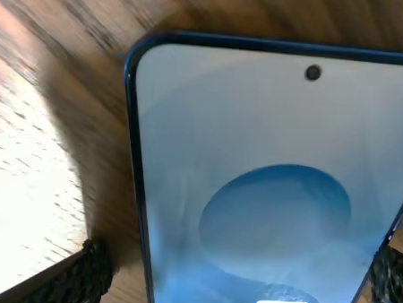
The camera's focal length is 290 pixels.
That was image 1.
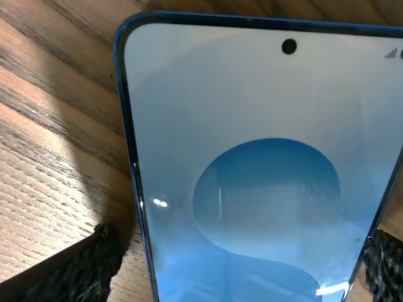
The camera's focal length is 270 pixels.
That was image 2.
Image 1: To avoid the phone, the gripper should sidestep left.
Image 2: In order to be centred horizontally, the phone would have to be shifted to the left.
